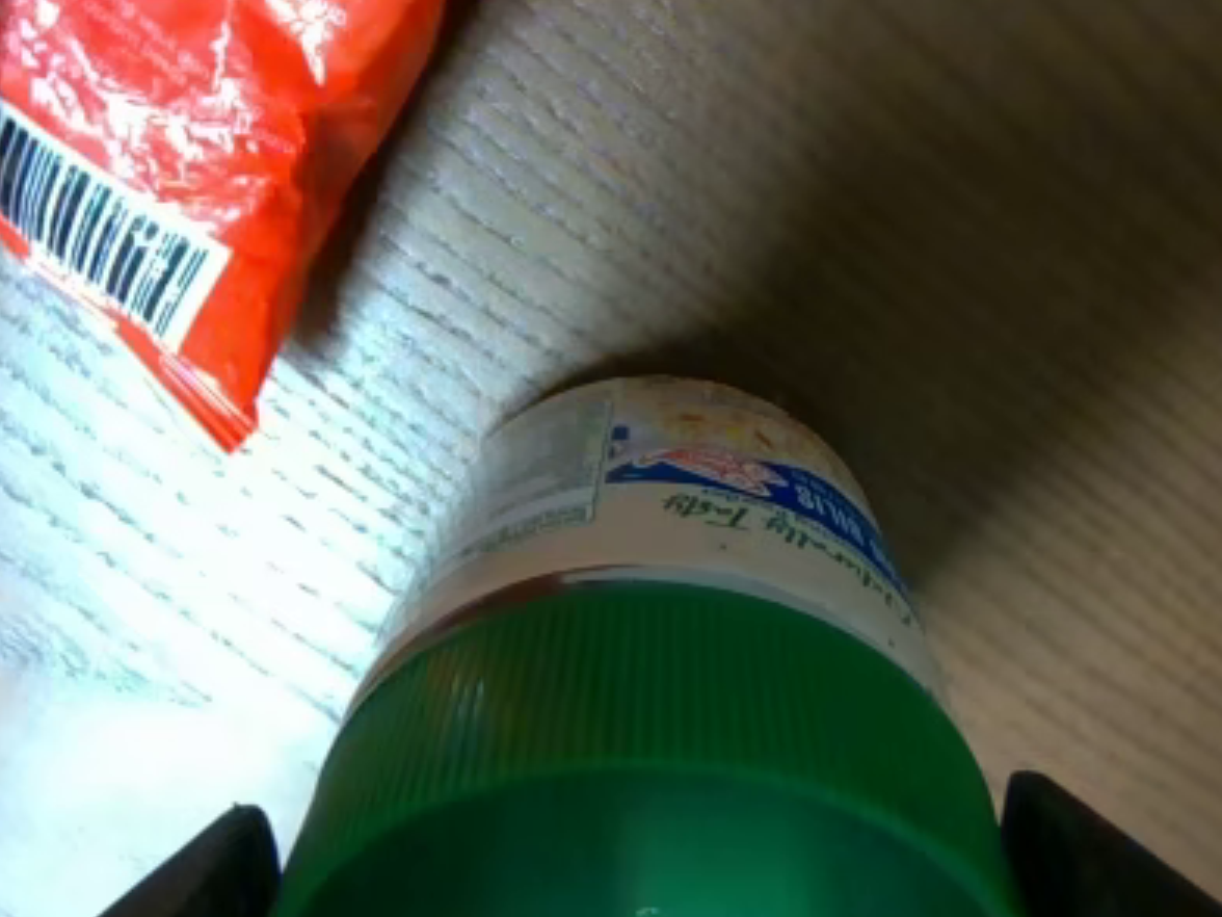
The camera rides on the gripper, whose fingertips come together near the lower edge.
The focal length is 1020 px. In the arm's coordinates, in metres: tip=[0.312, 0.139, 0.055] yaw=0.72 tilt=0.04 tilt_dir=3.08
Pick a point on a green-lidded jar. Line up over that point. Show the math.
Green-lidded jar: at (746, 768)
Going straight down, the gripper lands at: (631, 565)
Error right in the image ≈ 0.010 m
Error up in the image ≈ 0.025 m, ignoring height (the point only appears below the landing spot because of the viewpoint)
Image right, in the arm's axes = (cos(yaw), sin(yaw)) = (cos(0.72), sin(0.72)) = (0.752, 0.659)
Image up, in the arm's axes = (-sin(yaw), cos(yaw)) = (-0.659, 0.752)
Move = error right × image right + error up × image up = 0.010 × (0.752, 0.659) + 0.025 × (-0.659, 0.752) = (-0.009, 0.025) m
Goal = tip + move = (0.312, 0.139) + (-0.009, 0.025) = (0.303, 0.164) m
Length of the move = √((-0.009)² + 0.025²) = 0.027 m
Lined up before the move (within 0.02 m)? 0.027 ≥ 0.02, so no
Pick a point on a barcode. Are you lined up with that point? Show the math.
Barcode: at (138, 254)
Going straight down, the gripper lands at: (631, 565)
Error right in the image ≈ -0.054 m
Error up in the image ≈ 0.052 m
Image right, in the arm's axes = (cos(yaw), sin(yaw)) = (cos(0.72), sin(0.72)) = (0.752, 0.659)
Image up, in the arm's axes = (-sin(yaw), cos(yaw)) = (-0.659, 0.752)
Move = error right × image right + error up × image up = -0.054 × (0.752, 0.659) + 0.052 × (-0.659, 0.752) = (-0.075, 0.004) m
Goal = tip + move = (0.312, 0.139) + (-0.075, 0.004) = (0.237, 0.143) m
Length of the move = √((-0.075)² + 0.004²) = 0.075 m
Lined up (within 0.02 m)? 0.075 ≥ 0.02, so no
